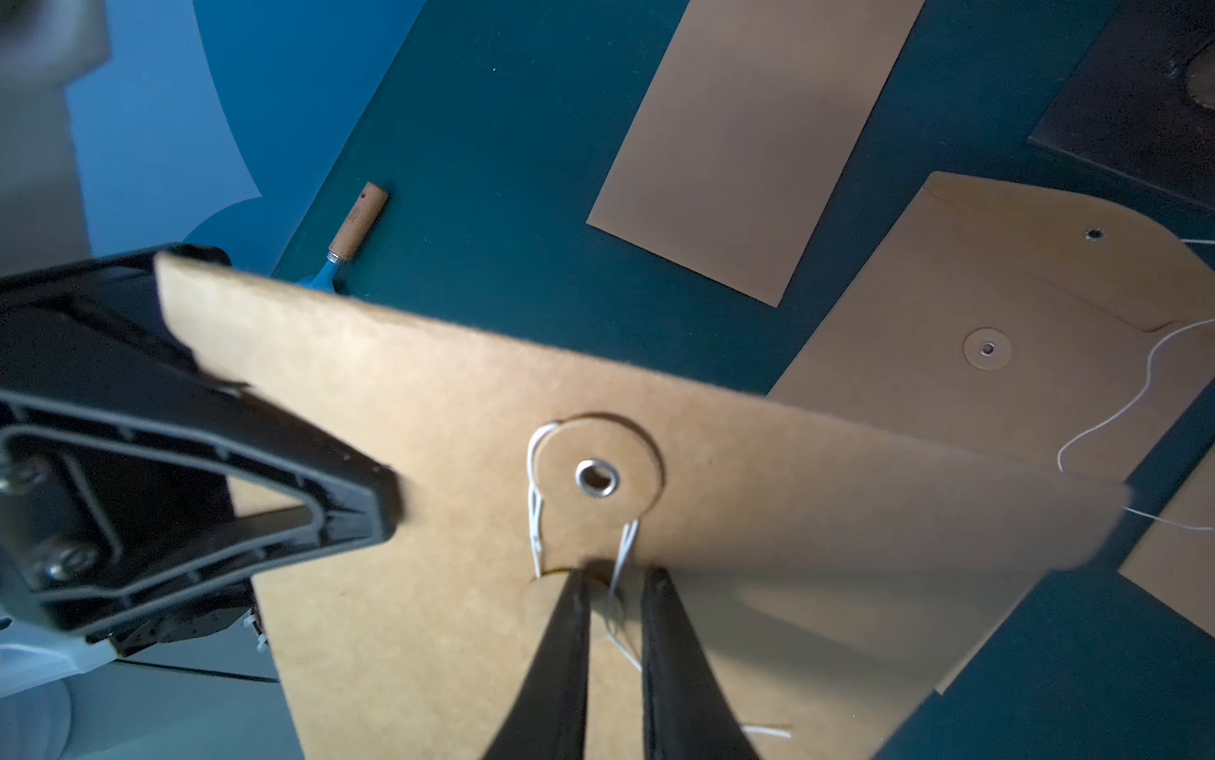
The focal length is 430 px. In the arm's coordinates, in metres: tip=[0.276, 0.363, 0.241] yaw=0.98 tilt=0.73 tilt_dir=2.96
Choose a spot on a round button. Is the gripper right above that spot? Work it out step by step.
Round button: at (598, 476)
Spot straight below the gripper: (611, 598)
Gap right in the picture ≈ 0.004 m
Gap up in the picture ≈ 0.027 m
Picture right, in the arm's axes = (cos(yaw), sin(yaw)) = (cos(0.98), sin(0.98)) = (0.557, 0.830)
Picture up, in the arm's axes = (-sin(yaw), cos(yaw)) = (-0.830, 0.557)
Move = gap right · picture right + gap up · picture up = 0.004 · (0.557, 0.830) + 0.027 · (-0.830, 0.557) = (-0.020, 0.018) m
Target = tip + move = (0.276, 0.363) + (-0.020, 0.018) = (0.256, 0.381) m
Distance to move = √((-0.020)² + 0.018²) = 0.027 m
Lined up (within 0.02 m)? 0.027 ≥ 0.02, so no
